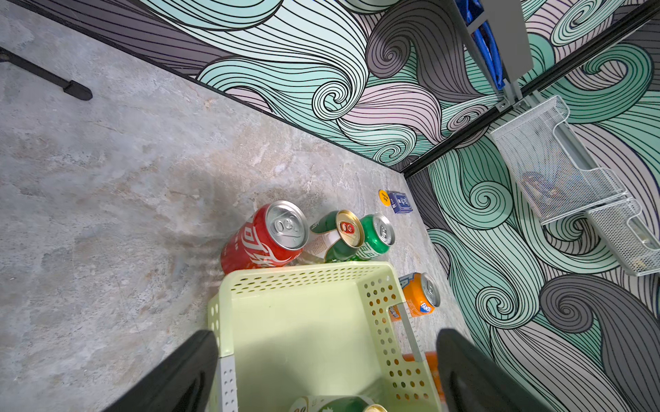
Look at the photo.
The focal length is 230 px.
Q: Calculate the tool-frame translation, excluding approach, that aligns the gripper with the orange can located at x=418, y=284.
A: 15cm to the right / 18cm down
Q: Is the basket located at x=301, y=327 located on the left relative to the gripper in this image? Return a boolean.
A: True
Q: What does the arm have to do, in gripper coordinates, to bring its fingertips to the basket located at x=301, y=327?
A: 3cm to the left / 20cm down / 16cm forward
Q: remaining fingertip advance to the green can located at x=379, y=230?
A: 25cm
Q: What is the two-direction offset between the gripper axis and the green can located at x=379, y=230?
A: 8cm to the right / 10cm down
